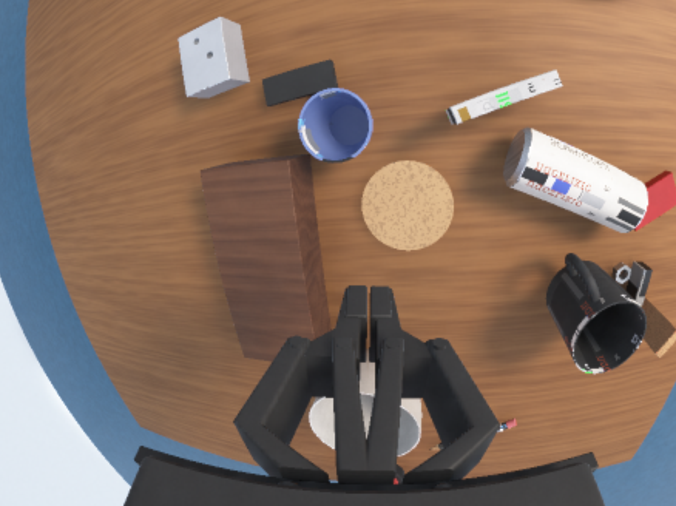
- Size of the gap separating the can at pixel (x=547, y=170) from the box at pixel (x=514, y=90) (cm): 2.3
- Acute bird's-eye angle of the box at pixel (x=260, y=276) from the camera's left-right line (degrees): 84
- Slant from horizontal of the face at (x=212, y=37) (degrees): 0
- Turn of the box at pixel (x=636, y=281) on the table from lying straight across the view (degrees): 86
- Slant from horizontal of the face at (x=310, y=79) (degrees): 0
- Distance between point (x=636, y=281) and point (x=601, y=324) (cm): 6.2
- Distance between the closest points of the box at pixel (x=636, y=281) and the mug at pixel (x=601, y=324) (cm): 2.9
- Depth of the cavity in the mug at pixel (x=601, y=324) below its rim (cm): 8.5
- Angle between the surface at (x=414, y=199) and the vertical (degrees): 90
